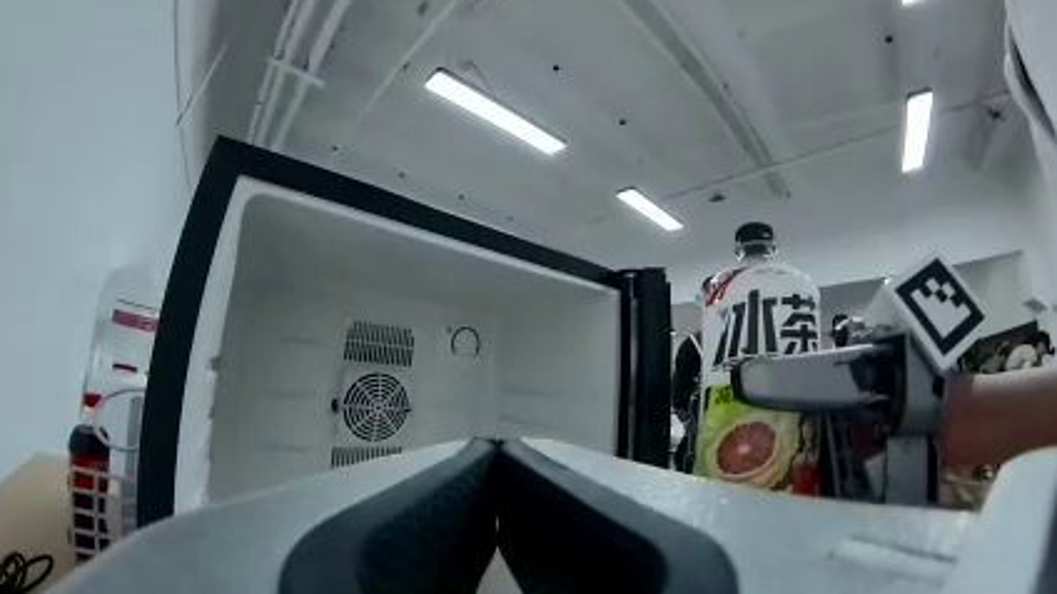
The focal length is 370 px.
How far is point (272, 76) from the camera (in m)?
2.120
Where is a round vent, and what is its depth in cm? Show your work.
Pixel: (375, 408)
Endpoints: (350, 431), (398, 383)
Size in pixels = √((398 − 350)² + (431 − 383)²) = 68 px
Physical size ≈ 8.1 cm
Depth = focal length × physical size ÷ size in pixels = 370 × 8.1 ÷ 68 = 44.1 cm
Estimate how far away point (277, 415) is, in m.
0.359
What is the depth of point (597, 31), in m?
2.640
